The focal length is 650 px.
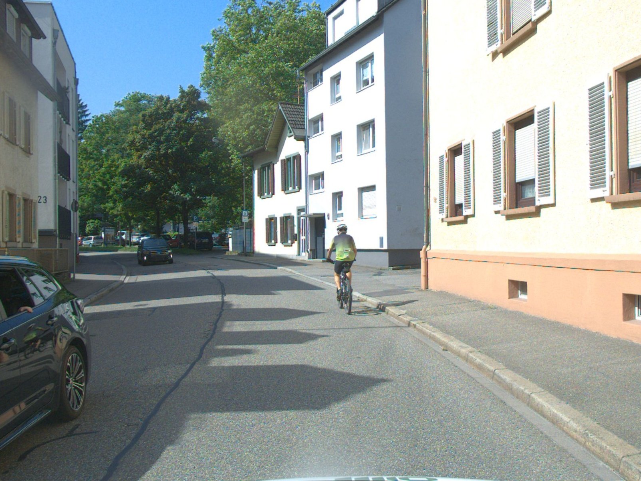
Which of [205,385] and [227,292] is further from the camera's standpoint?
[227,292]

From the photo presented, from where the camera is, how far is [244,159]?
2113 inches

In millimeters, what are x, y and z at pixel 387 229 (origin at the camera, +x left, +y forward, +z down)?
(-2865, 27647, -475)

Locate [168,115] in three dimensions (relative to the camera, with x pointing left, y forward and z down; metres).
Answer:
(13.03, 56.17, -10.21)

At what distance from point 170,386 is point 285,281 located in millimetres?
15402

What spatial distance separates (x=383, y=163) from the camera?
1098 inches

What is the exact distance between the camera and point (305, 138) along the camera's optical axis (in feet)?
117

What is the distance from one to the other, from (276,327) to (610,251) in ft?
18.0

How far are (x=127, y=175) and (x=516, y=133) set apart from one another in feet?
169

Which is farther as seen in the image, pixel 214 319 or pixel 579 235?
pixel 214 319

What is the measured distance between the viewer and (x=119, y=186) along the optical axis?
6545cm

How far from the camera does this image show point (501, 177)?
11815 millimetres

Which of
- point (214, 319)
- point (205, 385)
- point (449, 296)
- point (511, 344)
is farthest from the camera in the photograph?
point (449, 296)

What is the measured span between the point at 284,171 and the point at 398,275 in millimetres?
16807

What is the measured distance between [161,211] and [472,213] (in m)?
59.5

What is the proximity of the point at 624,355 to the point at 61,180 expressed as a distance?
3161 cm

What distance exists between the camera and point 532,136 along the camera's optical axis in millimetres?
10998

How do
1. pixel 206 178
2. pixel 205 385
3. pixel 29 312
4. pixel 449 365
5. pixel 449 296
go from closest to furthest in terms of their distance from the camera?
pixel 29 312
pixel 205 385
pixel 449 365
pixel 449 296
pixel 206 178

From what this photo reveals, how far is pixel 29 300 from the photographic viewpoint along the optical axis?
5.68 meters

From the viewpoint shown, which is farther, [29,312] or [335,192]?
[335,192]

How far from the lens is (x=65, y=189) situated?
3453cm

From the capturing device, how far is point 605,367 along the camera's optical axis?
6.61m

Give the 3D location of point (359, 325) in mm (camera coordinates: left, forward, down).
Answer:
(-688, 11406, 1435)
